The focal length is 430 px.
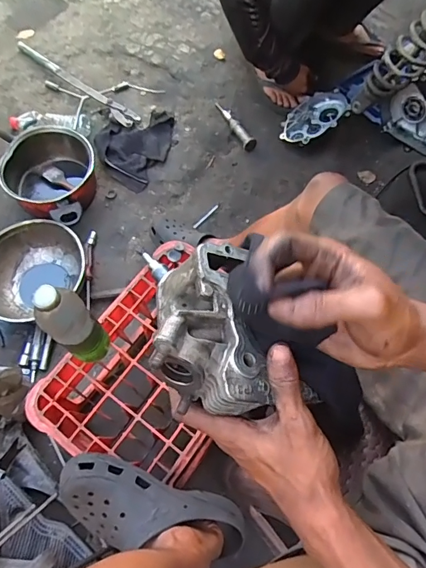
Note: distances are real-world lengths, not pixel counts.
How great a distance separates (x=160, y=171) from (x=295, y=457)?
1023mm

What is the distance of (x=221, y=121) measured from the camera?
1257mm

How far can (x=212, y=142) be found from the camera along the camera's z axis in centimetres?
123.2

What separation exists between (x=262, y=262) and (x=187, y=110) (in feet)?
3.868

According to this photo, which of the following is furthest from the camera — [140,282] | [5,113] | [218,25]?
[218,25]

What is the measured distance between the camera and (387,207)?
115.5 centimetres

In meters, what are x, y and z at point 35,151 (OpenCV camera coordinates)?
(-0.485, -0.361, 1.164)

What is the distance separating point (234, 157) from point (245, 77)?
34.1 centimetres

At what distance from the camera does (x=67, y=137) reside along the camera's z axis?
115.5 cm

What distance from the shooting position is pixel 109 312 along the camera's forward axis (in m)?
0.738

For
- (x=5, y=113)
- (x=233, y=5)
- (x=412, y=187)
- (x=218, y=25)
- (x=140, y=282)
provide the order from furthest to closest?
1. (x=218, y=25)
2. (x=5, y=113)
3. (x=412, y=187)
4. (x=233, y=5)
5. (x=140, y=282)

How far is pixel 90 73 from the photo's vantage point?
4.457 feet

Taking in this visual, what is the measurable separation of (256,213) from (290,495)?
0.908m

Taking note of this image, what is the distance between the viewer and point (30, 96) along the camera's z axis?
1.330m

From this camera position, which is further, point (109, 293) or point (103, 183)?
point (103, 183)

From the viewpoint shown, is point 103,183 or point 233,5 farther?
point 103,183

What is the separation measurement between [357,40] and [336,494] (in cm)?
139.0

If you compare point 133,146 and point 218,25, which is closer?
point 133,146

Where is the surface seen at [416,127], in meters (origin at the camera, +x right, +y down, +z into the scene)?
(0.396, -0.304, 0.828)

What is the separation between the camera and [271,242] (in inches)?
10.05

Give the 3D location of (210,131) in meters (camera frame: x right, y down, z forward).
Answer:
(-0.007, -0.445, 1.249)

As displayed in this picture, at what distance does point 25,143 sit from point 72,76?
0.353 meters

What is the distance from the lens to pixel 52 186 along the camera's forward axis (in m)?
1.183
